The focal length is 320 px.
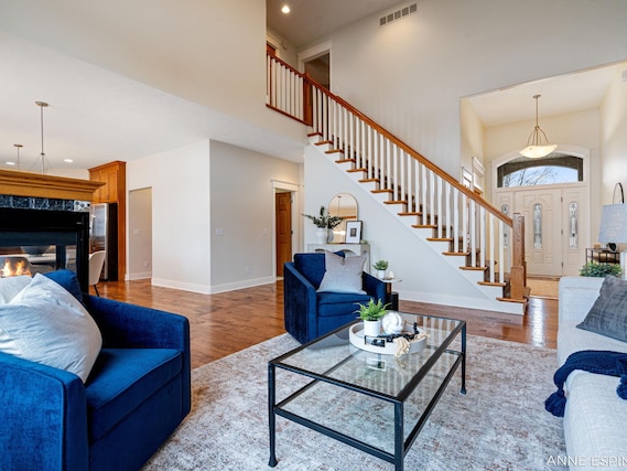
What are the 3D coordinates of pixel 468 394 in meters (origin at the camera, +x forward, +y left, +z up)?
(2.01, -0.96, -0.98)

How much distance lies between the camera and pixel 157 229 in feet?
20.7

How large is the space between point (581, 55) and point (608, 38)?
1.01ft

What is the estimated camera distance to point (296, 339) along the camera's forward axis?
2994 millimetres

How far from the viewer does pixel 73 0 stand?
2.89 metres

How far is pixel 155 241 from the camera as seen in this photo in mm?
6337

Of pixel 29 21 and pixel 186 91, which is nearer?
pixel 29 21

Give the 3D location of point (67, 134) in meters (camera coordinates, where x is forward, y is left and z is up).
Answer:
(5.13, 3.89, 1.60)

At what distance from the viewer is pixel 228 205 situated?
5.73 m

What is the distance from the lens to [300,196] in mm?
7383

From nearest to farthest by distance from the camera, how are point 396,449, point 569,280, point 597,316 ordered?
point 396,449, point 597,316, point 569,280

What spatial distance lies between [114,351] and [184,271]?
14.4 ft

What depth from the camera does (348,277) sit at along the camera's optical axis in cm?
310

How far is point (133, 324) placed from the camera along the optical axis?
174 cm

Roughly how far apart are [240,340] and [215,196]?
3084mm

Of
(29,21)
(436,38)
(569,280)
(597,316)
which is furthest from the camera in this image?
(436,38)

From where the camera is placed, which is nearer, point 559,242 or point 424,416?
point 424,416

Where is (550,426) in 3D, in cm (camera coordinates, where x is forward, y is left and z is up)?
(167, -122, -98)

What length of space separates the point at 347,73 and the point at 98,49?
4.60m

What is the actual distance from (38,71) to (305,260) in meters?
3.19

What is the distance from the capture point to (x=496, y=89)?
492 cm

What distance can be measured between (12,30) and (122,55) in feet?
2.74

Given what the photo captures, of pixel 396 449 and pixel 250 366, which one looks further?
pixel 250 366
